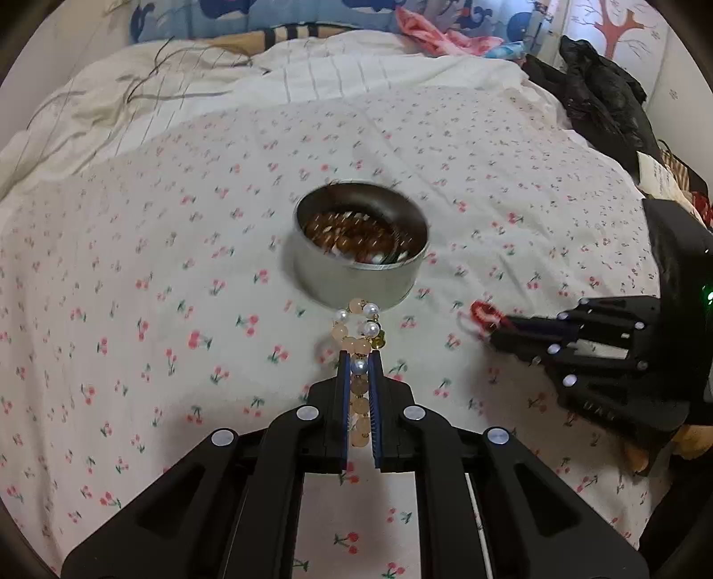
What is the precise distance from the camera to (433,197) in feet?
0.852

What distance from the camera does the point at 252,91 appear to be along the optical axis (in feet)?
1.285

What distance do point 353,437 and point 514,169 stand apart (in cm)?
37.8

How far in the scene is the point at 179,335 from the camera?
0.162m

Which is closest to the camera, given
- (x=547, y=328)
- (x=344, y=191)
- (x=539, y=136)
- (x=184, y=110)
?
(x=547, y=328)

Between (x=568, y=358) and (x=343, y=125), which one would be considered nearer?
(x=568, y=358)

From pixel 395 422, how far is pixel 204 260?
0.630 feet

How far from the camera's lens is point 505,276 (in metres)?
0.212

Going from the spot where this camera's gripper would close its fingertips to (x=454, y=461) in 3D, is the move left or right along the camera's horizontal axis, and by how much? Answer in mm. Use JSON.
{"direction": "right", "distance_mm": 26}

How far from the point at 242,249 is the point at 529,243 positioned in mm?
266

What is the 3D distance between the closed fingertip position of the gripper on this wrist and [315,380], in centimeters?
4.2

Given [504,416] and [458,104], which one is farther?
[458,104]

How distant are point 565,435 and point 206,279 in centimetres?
29.5

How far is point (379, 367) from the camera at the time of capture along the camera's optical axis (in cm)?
10.9

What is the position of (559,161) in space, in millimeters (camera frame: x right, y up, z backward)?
(363, 229, -348)

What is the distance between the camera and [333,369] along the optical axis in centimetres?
16.4

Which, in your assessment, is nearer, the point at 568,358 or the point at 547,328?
the point at 568,358

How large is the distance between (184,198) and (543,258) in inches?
14.28

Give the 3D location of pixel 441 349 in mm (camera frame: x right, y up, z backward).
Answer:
(59, -40, -177)

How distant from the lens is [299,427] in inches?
2.88

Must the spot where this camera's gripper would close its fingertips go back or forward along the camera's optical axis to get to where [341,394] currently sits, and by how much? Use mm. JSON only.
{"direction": "back", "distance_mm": 38}

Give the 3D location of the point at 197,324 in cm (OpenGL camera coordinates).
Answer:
(-10.9, -2.4, -16.8)

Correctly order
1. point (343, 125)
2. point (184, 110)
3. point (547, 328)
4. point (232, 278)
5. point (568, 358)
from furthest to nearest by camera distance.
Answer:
1. point (184, 110)
2. point (343, 125)
3. point (232, 278)
4. point (547, 328)
5. point (568, 358)

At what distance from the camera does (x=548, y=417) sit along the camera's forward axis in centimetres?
14.7

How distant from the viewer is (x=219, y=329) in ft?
0.552

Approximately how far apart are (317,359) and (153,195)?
265mm

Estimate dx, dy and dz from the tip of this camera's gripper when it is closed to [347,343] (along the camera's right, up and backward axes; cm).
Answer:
(-0.3, 0.9, -0.1)
